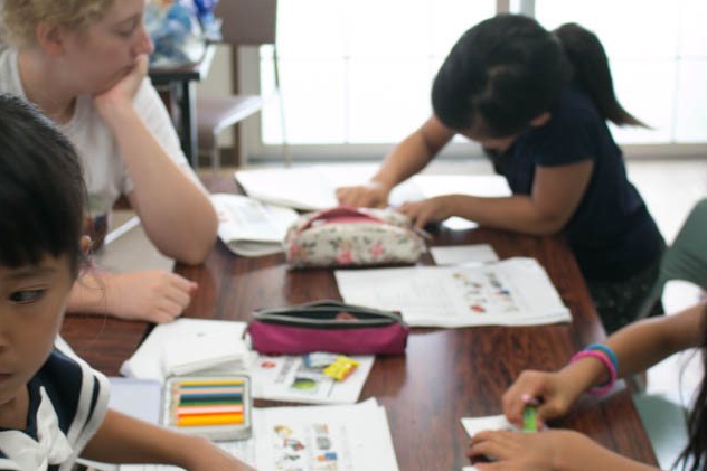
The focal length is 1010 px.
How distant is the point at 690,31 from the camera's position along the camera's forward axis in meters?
4.86

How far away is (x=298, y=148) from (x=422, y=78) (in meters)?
0.69

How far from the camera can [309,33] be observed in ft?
15.8

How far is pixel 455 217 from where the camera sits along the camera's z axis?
2146 millimetres

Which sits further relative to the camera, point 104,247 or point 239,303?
point 104,247

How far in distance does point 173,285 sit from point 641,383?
1124 millimetres

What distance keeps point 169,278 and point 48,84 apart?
53 cm

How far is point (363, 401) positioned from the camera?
1408mm

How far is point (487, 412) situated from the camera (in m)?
1.39

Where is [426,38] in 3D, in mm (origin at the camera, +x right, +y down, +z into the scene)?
(348, -938, 4836)

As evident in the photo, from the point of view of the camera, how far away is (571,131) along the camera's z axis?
2.09 m

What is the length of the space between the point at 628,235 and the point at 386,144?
270cm

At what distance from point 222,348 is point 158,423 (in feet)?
0.70

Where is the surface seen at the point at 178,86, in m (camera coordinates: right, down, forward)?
(-0.53, -0.45, 3.04)

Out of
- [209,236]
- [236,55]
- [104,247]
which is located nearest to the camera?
[209,236]

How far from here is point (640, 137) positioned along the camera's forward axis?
4904mm

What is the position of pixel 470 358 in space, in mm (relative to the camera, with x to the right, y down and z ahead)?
(177, 186, 1535)

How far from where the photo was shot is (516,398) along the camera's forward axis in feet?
4.48

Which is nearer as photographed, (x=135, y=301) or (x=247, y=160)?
(x=135, y=301)

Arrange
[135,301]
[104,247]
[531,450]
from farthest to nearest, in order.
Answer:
[104,247] > [135,301] > [531,450]

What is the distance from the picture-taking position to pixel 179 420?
1318 mm

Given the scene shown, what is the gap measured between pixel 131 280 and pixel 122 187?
0.59m
